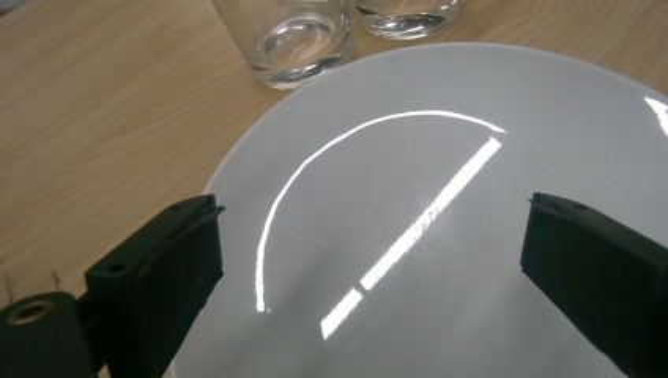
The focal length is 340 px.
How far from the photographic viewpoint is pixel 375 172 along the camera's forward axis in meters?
0.152

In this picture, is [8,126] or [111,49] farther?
[111,49]

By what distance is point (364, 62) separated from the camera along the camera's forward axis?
0.533 feet

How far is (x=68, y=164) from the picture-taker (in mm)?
200

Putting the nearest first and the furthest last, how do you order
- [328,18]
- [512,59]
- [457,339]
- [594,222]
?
1. [594,222]
2. [457,339]
3. [512,59]
4. [328,18]

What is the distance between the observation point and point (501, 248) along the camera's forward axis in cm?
12.8

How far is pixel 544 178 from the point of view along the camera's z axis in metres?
0.137

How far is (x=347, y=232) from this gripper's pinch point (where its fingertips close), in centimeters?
3.0

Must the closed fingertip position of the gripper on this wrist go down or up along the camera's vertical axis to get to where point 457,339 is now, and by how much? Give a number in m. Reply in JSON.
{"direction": "down", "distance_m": 0.044}

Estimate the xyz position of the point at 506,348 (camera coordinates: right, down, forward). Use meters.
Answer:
(0.057, 0.053, 0.112)

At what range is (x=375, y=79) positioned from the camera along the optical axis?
16.2 centimetres

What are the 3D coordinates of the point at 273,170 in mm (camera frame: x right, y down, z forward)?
(-27, -8, 153)

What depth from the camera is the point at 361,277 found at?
13.1 centimetres

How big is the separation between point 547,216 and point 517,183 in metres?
0.062

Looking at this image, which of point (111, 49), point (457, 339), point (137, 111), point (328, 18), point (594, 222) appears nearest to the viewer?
point (594, 222)

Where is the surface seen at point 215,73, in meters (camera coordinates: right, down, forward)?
(-0.077, -0.074, 0.218)

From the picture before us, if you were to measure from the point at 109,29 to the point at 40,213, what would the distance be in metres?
0.162

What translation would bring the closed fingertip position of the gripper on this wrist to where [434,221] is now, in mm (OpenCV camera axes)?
(30, 5, 24)

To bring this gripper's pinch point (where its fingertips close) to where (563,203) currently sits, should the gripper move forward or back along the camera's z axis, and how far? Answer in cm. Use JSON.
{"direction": "back", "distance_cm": 3.2}

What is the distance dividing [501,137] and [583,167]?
33 mm

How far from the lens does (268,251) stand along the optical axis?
0.139 metres

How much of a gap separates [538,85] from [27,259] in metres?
0.257

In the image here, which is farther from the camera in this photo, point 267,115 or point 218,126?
point 218,126

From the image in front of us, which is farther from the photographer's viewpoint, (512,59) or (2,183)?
(2,183)

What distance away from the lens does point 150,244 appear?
67 millimetres

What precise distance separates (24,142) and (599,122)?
1.034ft

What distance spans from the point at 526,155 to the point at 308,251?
0.100 m
